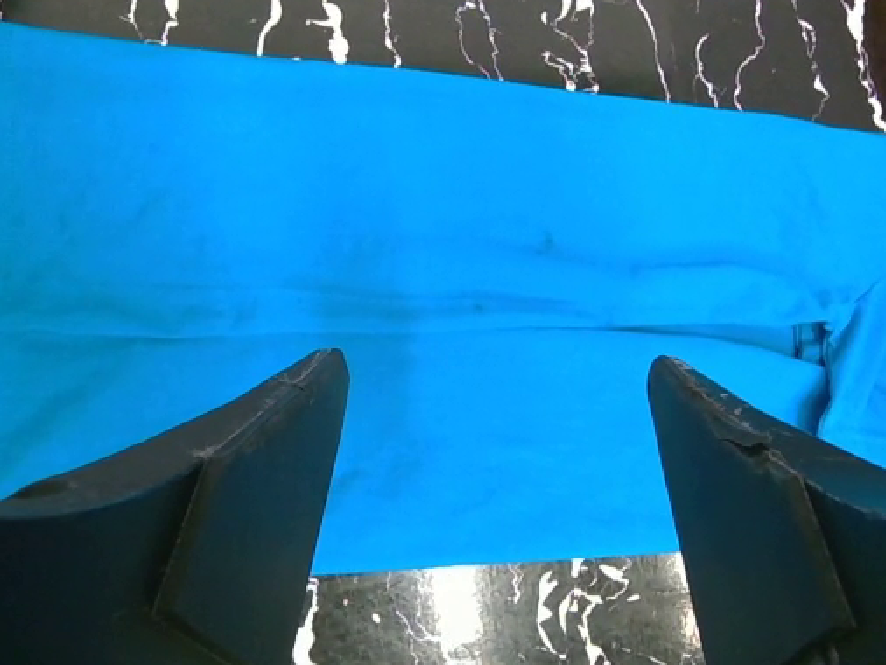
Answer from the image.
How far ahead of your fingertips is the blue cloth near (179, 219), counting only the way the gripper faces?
about 11.8 centimeters
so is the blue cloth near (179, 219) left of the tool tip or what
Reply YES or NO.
YES
